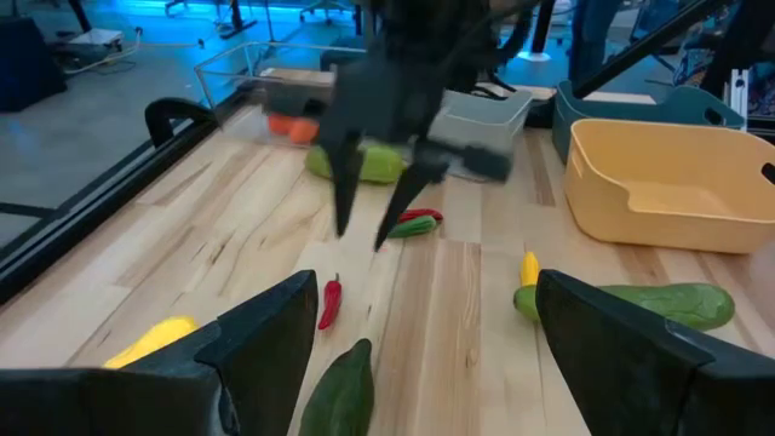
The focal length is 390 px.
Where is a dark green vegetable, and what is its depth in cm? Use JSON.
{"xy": [337, 411], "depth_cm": 24.0}
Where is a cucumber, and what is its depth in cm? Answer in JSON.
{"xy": [693, 303], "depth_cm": 29.3}
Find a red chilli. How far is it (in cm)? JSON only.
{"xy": [332, 291], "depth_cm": 34.0}
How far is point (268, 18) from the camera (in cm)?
425.8
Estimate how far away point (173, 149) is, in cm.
52.5
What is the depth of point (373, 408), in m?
0.27
